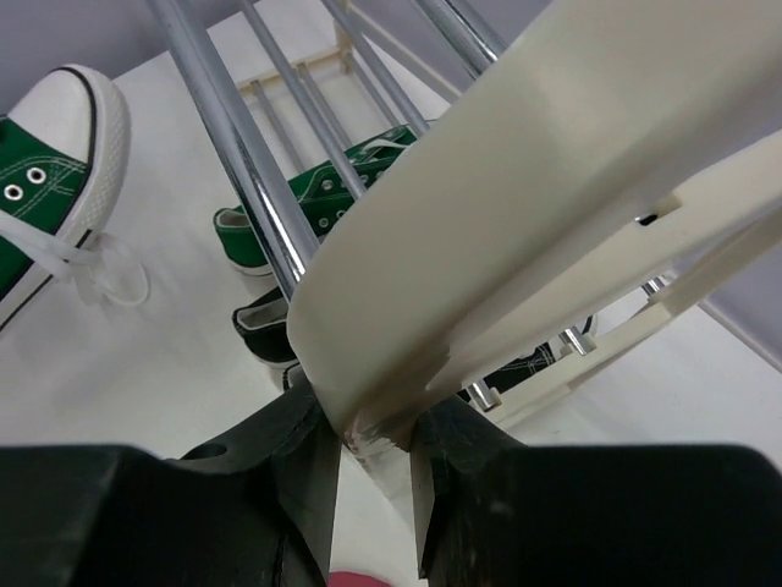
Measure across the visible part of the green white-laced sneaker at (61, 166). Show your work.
True size ≈ 13.1 cm
Edges: (57, 70), (67, 279)
Size in the image = √((67 − 57)² + (279 − 70)²) = 209 px
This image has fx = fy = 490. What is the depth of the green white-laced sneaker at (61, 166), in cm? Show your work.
Distance = focal length × true size ÷ size in the image = 490 × 13.1 ÷ 209 = 30.7 cm
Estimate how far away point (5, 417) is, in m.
0.420
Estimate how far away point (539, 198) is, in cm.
6.8
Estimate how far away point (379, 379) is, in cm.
8.7
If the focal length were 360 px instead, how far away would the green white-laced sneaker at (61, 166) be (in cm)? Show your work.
Distance = focal length × true size ÷ size in the image = 360 × 13.1 ÷ 209 = 22.6 cm
